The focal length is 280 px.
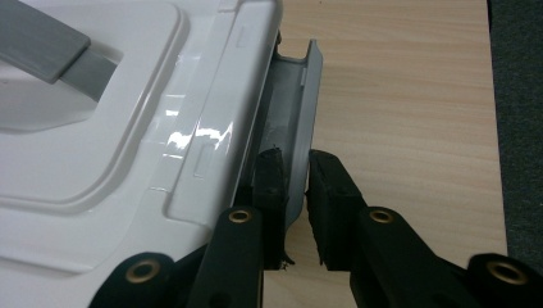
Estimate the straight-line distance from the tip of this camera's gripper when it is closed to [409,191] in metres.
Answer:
0.125

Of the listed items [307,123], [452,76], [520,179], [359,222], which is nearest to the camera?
[359,222]

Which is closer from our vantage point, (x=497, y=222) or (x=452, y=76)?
(x=497, y=222)

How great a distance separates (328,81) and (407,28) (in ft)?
0.307

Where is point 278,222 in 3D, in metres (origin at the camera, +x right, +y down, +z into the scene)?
(0.002, 0.019, 0.076)

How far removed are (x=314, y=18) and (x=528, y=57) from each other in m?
1.026

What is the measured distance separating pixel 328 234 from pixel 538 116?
42.86 inches

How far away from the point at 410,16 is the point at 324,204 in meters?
0.268

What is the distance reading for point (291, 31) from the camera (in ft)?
0.954

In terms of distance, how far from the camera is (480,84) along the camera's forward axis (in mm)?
222

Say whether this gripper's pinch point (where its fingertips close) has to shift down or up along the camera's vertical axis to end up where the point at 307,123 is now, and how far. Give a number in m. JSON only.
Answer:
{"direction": "up", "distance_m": 0.020}

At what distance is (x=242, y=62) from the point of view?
0.108 meters

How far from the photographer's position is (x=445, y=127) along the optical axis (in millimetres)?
213

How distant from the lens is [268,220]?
7.6 cm

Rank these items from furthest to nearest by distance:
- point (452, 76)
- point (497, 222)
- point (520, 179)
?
point (520, 179) → point (452, 76) → point (497, 222)

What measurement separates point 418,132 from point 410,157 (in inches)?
0.88

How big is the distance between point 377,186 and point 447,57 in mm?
136

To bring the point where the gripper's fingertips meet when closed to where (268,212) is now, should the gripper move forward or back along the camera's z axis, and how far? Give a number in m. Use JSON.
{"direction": "back", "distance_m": 0.037}

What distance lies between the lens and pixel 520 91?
86.6 cm

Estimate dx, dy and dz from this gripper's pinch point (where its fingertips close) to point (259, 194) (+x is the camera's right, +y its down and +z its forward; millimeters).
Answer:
(-12, 5, -36)

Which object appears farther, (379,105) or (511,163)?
(511,163)

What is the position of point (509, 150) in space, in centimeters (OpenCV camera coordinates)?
(68.8, -0.8, 79.9)

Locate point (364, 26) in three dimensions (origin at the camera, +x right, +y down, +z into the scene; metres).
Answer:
(0.092, -0.126, 0.274)

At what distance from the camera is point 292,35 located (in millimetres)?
288

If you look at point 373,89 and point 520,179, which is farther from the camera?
point 520,179

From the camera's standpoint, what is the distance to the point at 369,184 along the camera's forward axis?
0.205 meters

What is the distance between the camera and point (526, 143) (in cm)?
79.8
